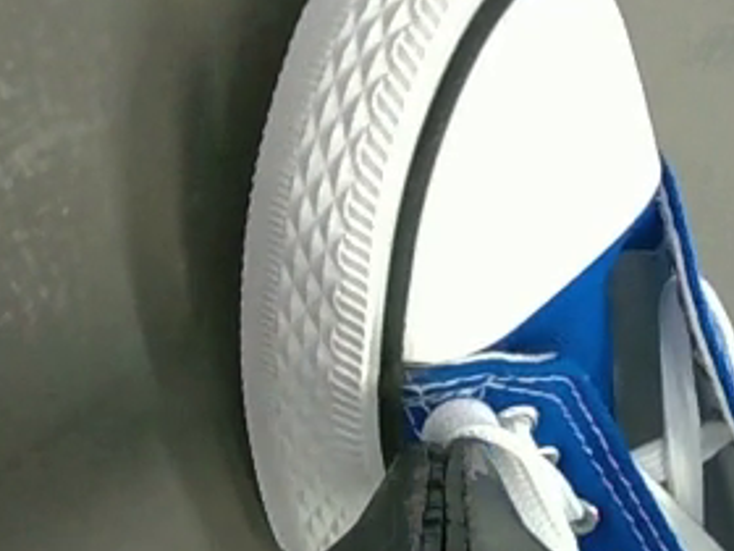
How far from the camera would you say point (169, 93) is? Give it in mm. Approximately 146 mm.
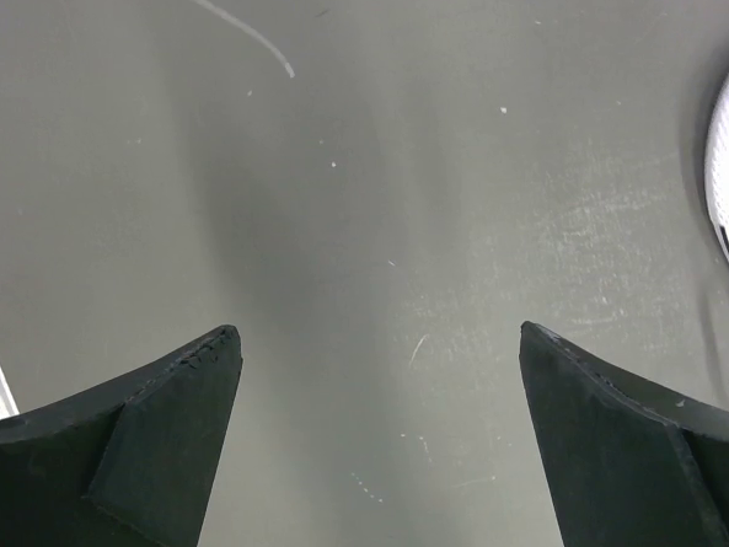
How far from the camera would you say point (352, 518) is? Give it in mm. Approximately 321 mm.
